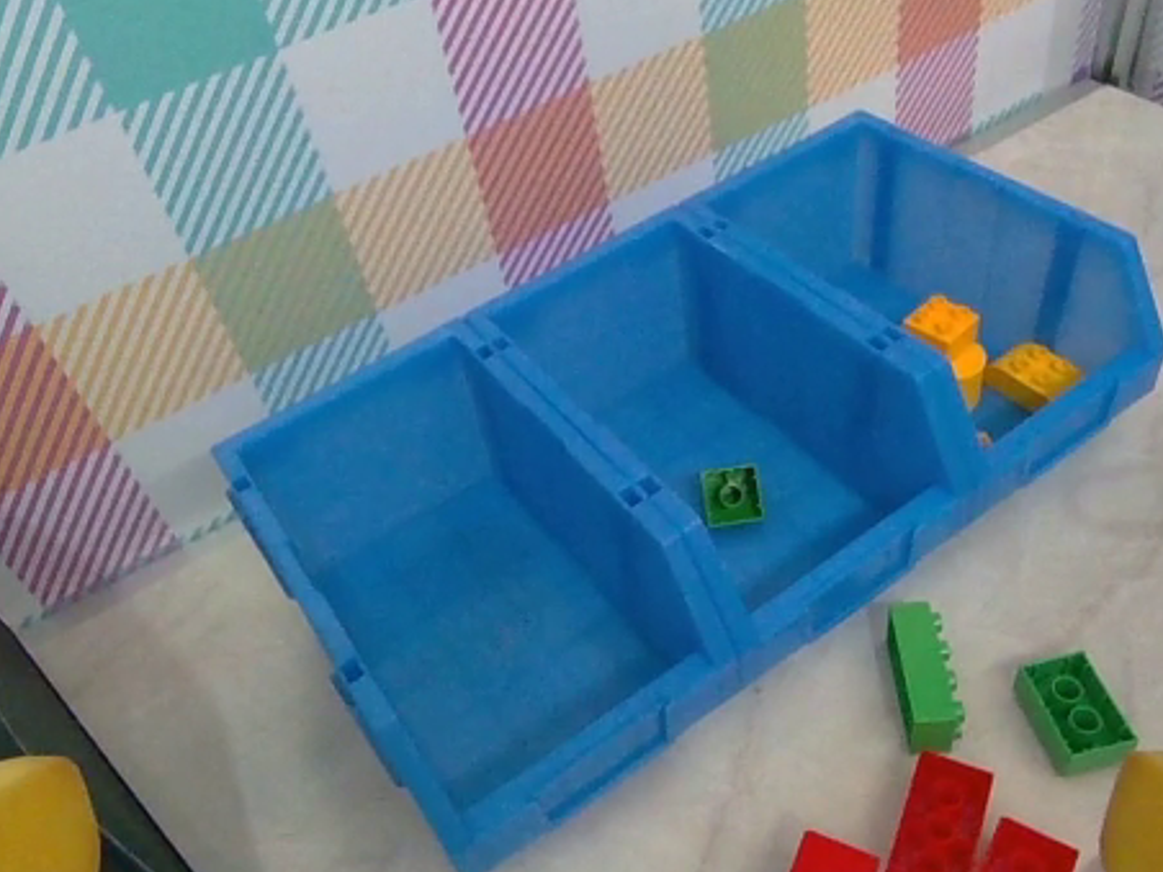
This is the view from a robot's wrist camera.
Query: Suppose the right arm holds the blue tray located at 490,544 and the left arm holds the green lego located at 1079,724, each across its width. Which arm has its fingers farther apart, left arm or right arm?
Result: right arm
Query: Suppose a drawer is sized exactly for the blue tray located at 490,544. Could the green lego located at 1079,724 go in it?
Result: yes
